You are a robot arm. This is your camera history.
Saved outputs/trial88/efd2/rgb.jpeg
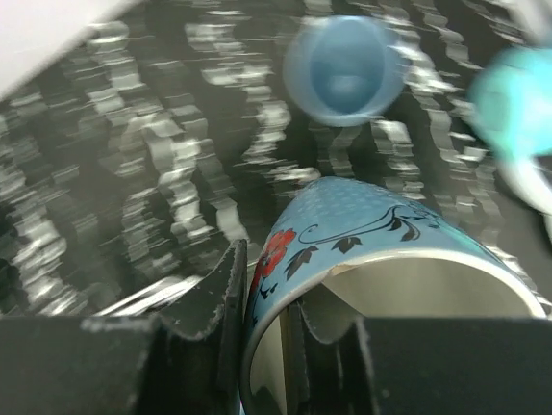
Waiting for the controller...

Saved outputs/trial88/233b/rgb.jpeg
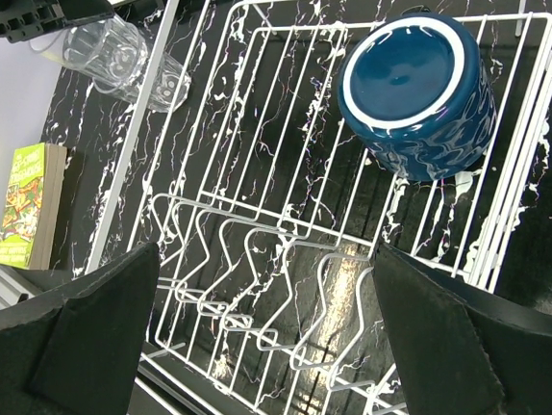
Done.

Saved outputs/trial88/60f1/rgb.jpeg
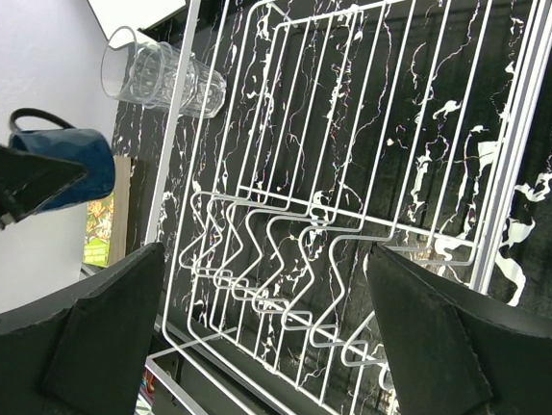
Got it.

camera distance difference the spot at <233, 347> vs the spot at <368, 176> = 9.4 centimetres
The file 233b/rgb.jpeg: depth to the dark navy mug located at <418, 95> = 21.4 centimetres
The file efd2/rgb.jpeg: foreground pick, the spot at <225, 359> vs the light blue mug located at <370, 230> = the spot at <225, 359>
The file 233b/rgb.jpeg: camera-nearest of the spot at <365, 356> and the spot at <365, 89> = the spot at <365, 89>
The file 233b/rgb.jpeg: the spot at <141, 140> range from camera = 50.6 centimetres
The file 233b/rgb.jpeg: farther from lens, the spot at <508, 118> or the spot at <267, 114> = the spot at <267, 114>
